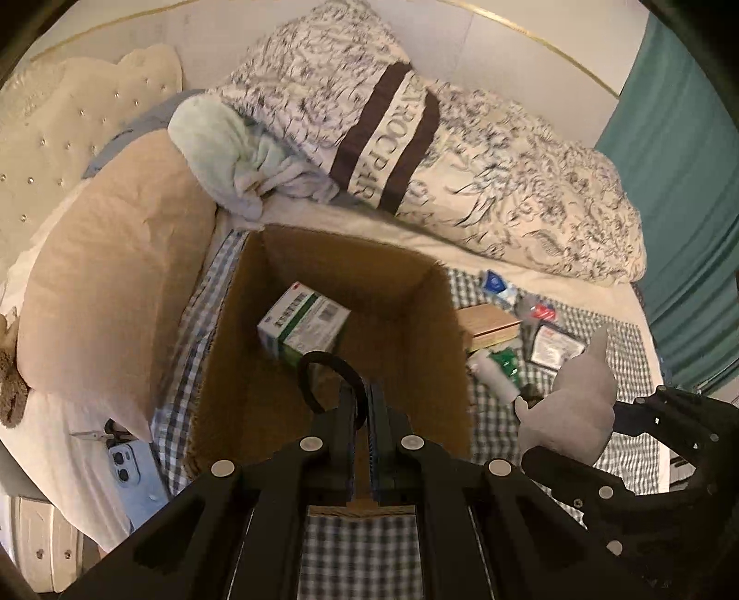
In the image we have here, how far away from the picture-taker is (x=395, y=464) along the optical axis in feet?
0.248

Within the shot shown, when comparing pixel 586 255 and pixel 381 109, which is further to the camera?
pixel 586 255

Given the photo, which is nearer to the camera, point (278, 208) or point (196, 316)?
point (196, 316)

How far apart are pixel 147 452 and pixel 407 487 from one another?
341 mm

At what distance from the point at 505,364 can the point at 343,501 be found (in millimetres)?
385

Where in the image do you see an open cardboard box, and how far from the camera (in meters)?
(259, 369), 0.331 meters

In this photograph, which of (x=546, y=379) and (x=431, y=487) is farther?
(x=546, y=379)

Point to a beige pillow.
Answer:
[106, 286]

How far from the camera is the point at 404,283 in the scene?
13.66 inches

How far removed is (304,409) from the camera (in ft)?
1.060

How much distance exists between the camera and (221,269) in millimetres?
407

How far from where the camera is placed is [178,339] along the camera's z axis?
0.327m

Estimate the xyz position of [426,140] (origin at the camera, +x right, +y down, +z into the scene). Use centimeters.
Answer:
(9.8, -27.7, 39.2)

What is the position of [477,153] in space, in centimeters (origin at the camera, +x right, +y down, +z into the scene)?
(19.5, -27.6, 41.3)

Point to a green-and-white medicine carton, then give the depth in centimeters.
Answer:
(303, 323), 29.3 centimeters

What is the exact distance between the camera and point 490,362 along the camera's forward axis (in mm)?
380

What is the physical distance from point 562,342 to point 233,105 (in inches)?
27.85

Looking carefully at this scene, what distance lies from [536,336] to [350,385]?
43.5cm

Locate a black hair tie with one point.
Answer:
(323, 378)

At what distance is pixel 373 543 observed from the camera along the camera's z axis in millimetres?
247

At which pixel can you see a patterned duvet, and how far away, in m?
(508, 175), 0.427 m

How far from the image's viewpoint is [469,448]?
21.0cm
